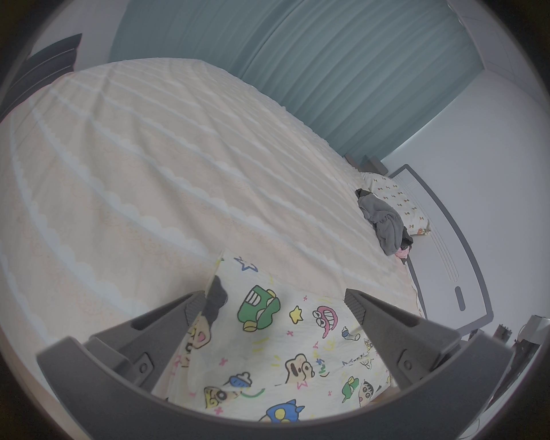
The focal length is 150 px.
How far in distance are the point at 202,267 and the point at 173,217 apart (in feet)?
0.210

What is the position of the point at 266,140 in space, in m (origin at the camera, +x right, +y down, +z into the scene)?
(-0.021, -0.232, 0.403)

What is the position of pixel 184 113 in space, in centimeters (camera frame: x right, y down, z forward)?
(-19.6, -23.4, 25.2)

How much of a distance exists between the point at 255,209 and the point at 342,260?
0.724 ft

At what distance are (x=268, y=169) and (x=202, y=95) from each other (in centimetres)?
34.4

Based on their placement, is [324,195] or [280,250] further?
[324,195]

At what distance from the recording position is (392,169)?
1267mm

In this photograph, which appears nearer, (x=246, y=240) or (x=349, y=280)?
(x=246, y=240)

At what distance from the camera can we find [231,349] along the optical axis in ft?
0.322

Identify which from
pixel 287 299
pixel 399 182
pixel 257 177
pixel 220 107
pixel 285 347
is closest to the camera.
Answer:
pixel 285 347

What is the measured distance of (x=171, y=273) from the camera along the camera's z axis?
0.118m

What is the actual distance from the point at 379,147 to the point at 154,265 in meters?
2.005

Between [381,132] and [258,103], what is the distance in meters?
1.415

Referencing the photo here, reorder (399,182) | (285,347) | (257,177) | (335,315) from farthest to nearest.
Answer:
(399,182)
(257,177)
(335,315)
(285,347)

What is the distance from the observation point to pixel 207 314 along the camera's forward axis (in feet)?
0.316

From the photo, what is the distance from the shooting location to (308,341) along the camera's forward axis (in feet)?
0.466

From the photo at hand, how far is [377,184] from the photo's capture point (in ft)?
3.422

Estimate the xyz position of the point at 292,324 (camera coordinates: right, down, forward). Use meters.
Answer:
(0.021, 0.120, 0.148)

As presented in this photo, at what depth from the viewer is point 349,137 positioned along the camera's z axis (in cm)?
132.3

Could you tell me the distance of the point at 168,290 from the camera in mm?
108

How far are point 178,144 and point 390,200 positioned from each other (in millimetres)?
1261

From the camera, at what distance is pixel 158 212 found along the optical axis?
13.8 cm

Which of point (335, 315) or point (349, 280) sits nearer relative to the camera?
point (335, 315)
